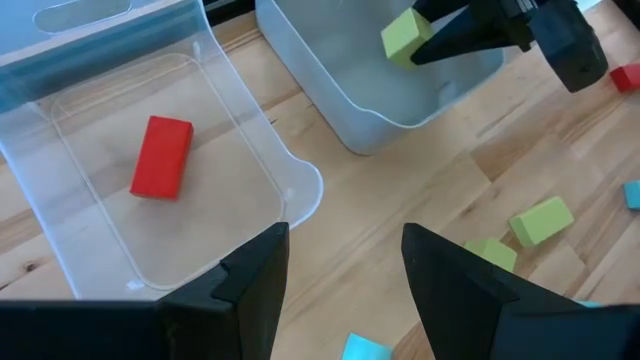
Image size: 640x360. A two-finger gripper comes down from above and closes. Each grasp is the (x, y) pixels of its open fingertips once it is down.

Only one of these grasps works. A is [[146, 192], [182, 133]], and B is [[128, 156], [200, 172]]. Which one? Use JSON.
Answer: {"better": "B", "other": "too_narrow"}

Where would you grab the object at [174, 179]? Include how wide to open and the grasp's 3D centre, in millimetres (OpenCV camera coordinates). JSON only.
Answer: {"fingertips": [[128, 155], [201, 168]], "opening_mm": 54, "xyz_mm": [-122, -16, 252]}

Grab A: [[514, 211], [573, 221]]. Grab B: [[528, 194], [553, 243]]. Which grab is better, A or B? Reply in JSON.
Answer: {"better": "B", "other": "finger_hits_object"}

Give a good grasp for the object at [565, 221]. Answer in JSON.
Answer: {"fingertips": [[524, 197], [550, 244]]}

